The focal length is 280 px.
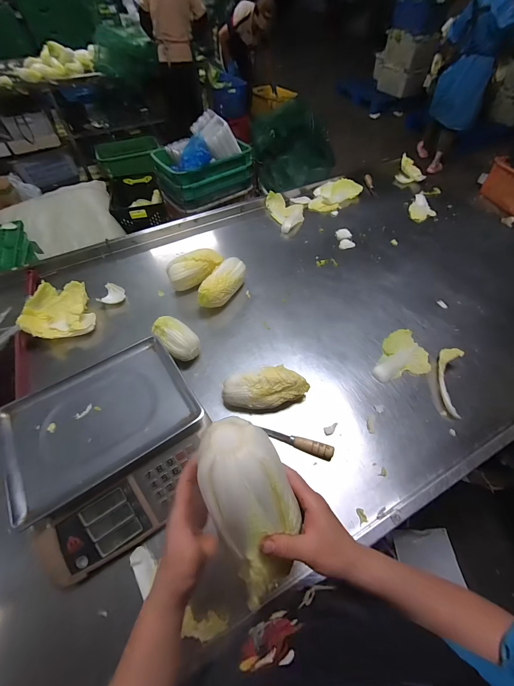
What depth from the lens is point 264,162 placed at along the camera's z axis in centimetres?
216.7

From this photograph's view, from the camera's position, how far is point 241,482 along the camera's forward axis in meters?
0.258

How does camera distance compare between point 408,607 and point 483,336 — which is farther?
point 483,336

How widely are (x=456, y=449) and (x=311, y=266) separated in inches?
24.91

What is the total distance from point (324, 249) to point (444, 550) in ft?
4.110

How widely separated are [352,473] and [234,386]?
302mm

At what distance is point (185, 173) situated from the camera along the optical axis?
1646 mm

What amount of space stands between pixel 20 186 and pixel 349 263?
2.429 meters

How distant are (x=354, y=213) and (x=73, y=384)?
1099 millimetres

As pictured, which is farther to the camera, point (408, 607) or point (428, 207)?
point (428, 207)

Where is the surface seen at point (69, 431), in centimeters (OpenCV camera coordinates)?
(-35.2, 16.5, 52.3)

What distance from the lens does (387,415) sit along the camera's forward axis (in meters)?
0.633

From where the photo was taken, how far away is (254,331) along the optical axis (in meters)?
0.780

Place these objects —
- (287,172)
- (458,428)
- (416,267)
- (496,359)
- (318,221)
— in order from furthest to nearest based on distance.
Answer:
(287,172), (318,221), (416,267), (496,359), (458,428)

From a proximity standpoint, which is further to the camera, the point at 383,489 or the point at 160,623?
the point at 383,489

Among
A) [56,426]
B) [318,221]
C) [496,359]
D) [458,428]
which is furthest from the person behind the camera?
[318,221]

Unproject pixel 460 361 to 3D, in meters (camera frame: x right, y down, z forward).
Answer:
(0.523, 0.048, 0.714)

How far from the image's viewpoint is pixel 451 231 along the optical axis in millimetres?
1017

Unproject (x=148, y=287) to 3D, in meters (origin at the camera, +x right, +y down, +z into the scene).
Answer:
(-0.340, -0.173, 0.872)

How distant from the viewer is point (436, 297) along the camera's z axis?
84.2 centimetres

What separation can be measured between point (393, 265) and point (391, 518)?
755mm

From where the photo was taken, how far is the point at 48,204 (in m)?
1.885

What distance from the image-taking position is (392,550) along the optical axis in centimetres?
110.0
